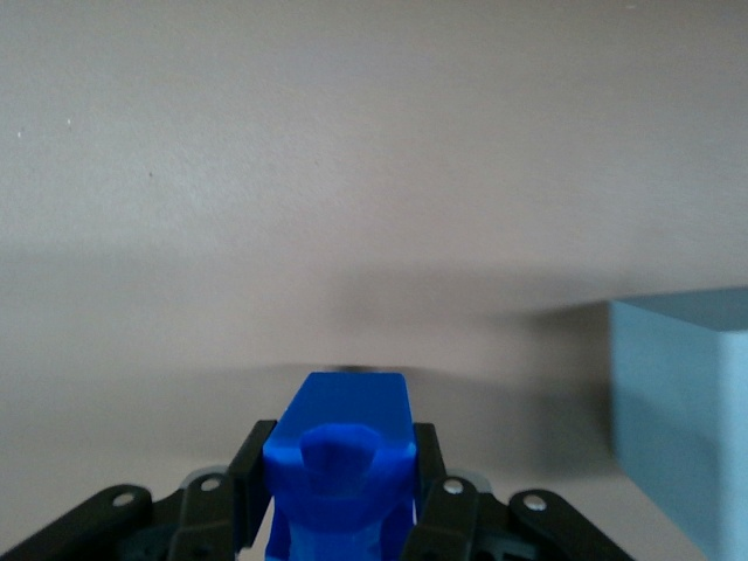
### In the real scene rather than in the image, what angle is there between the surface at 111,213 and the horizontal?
0 deg

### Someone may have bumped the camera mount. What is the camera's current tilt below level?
84 deg

